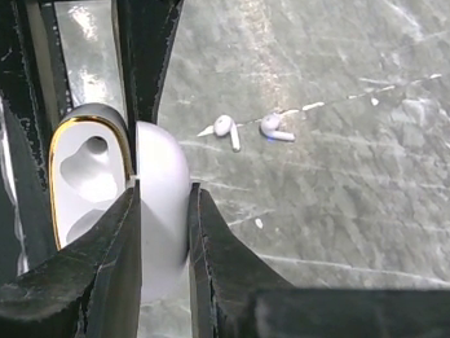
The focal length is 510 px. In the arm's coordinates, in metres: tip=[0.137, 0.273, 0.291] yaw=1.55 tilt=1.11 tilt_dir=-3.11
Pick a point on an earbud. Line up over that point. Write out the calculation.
Earbud: pixel (224, 127)
Where the gripper would land: (165, 201)
Gap right in the image ≈ 0.009 m
Gap up in the image ≈ 0.091 m
Image right, in the arm's axes = (cos(yaw), sin(yaw)) = (cos(1.55), sin(1.55)) = (0.021, 1.000)
Image up, in the arm's axes = (-sin(yaw), cos(yaw)) = (-1.000, 0.021)
Move = gap right × image right + gap up × image up = 0.009 × (0.021, 1.000) + 0.091 × (-1.000, 0.021) = (-0.091, 0.011) m
Goal = tip + move = (0.137, 0.273) + (-0.091, 0.011) = (0.046, 0.284) m
Distance to move = √((-0.091)² + 0.011²) = 0.092 m
Already lined up (within 0.02 m)? 0.092 ≥ 0.02, so no
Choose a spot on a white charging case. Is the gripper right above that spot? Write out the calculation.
White charging case: pixel (89, 166)
Where the gripper would land: (165, 201)
Gap right in the image ≈ -0.022 m
Gap up in the image ≈ 0.010 m
Image right, in the arm's axes = (cos(yaw), sin(yaw)) = (cos(1.55), sin(1.55)) = (0.021, 1.000)
Image up, in the arm's axes = (-sin(yaw), cos(yaw)) = (-1.000, 0.021)
Move = gap right × image right + gap up × image up = -0.022 × (0.021, 1.000) + 0.010 × (-1.000, 0.021) = (-0.010, -0.022) m
Goal = tip + move = (0.137, 0.273) + (-0.010, -0.022) = (0.127, 0.251) m
Distance to move = √((-0.010)² + (-0.022)²) = 0.024 m
Lined up (within 0.02 m)? 0.024 ≥ 0.02, so no
